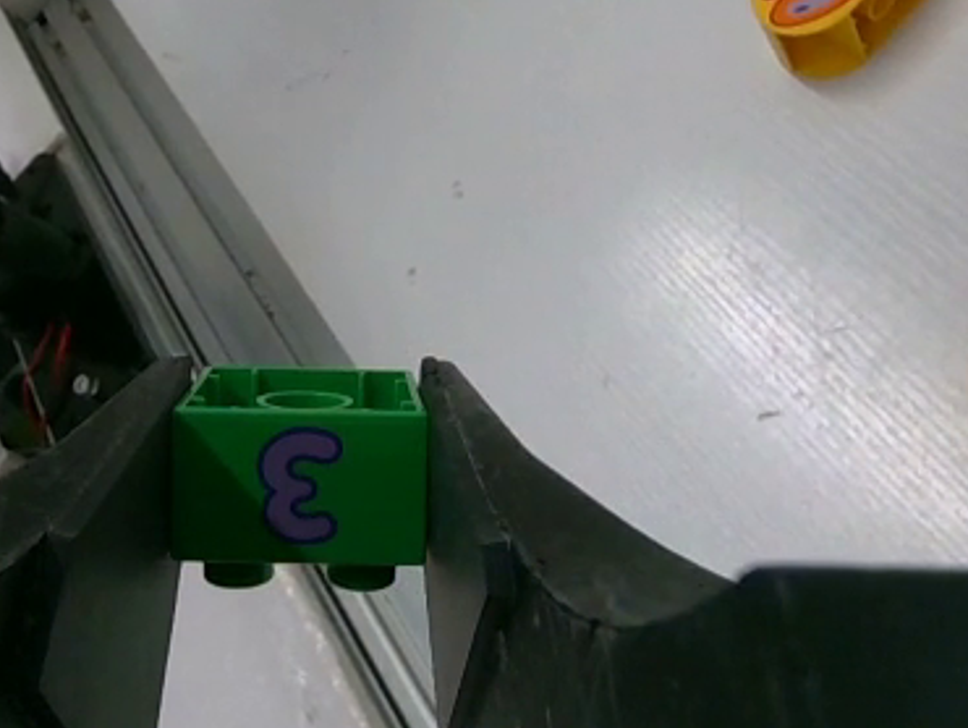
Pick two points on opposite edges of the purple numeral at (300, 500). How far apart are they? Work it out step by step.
True span ~ 1.4 cm
Endpoints: (300, 430), (300, 543)
Apparent span = 543 - 430 = 113 px
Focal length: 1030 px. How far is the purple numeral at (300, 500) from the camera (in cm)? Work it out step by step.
Distance from the camera = focal length * true span / apparent span = 1030 * 1.4 / 113 = 12.8 cm
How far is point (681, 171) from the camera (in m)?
0.39
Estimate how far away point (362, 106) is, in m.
0.50
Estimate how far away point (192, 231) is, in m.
0.54
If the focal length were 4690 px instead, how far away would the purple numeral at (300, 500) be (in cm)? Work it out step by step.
Distance from the camera = focal length * true span / apparent span = 4690 * 1.4 / 113 = 58.1 cm
